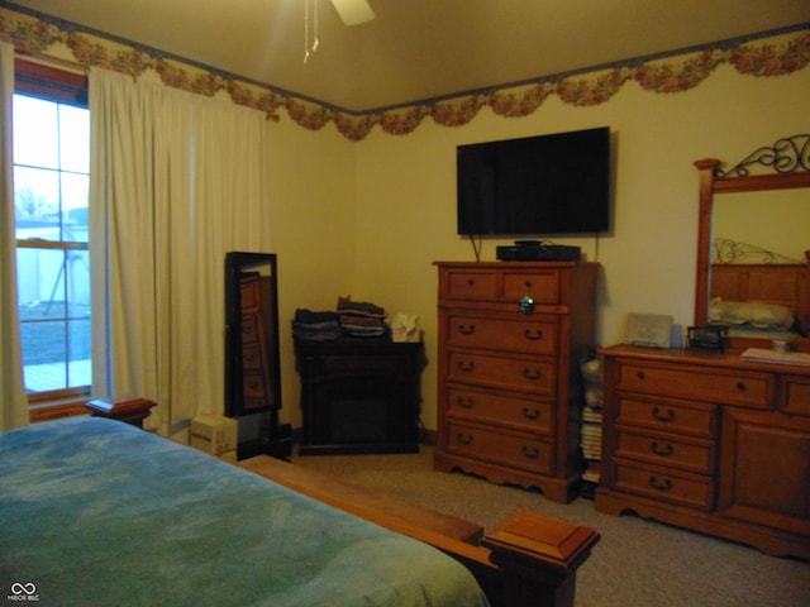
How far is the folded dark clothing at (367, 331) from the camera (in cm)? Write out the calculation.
Edges: (342, 330), (387, 333)
Actual span ≈ 31.1 cm
Span in the image = √((387 − 342)² + (333 − 330)²) = 45 px
Focal length ≈ 570 px
Depth = focal length × actual span / span in the image = 570 × 31.1 / 45 = 393.9 cm
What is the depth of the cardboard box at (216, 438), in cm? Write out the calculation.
Edges: (189, 437), (237, 437)
Actual span ≈ 28.0 cm
Span in the image = 237 − 189 = 48 px
Depth = focal length × actual span / span in the image = 570 × 28.0 / 48 = 332.5 cm
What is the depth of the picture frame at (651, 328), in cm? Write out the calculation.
Edges: (625, 330), (672, 330)
Actual span ≈ 26.3 cm
Span in the image = 672 − 625 = 47 px
Depth = focal length × actual span / span in the image = 570 × 26.3 / 47 = 319.0 cm
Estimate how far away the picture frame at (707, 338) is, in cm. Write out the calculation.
Edges: (686, 336), (728, 339)
Actual span ≈ 22.0 cm
Span in the image = √((728 − 686)² + (339 − 336)²) = 42 px
Depth = focal length × actual span / span in the image = 570 × 22.0 / 42 = 298.6 cm
